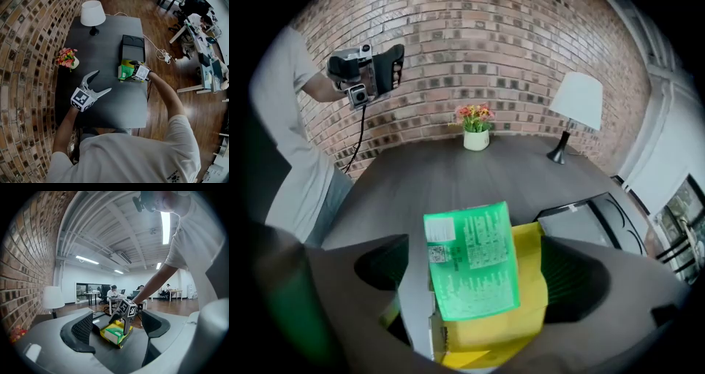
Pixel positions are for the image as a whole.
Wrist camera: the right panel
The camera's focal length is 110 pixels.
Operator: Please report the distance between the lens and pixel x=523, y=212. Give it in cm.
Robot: 25.0 cm
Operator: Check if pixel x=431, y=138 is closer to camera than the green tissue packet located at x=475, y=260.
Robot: No
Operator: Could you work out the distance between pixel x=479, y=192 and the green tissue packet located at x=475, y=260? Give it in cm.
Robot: 20.8 cm
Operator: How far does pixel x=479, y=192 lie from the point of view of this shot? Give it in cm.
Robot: 30.2 cm
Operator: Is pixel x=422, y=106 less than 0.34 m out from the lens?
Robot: No
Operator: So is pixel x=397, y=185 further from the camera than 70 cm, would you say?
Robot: No
